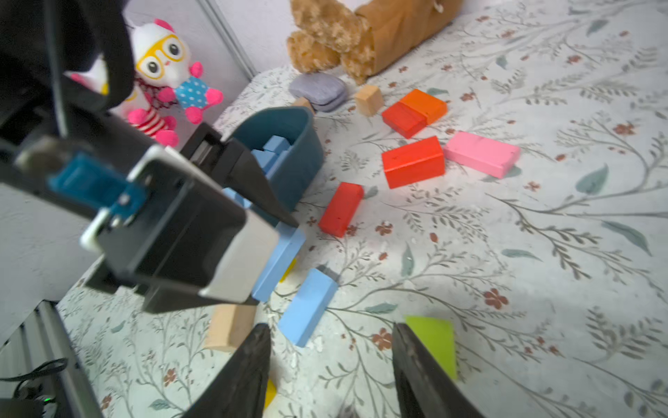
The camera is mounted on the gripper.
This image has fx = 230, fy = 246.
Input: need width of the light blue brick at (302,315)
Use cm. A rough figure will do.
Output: 3
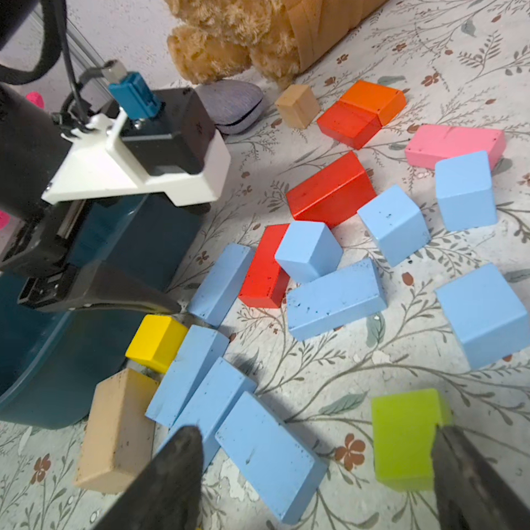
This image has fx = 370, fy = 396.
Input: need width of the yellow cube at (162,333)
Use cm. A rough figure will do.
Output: 3
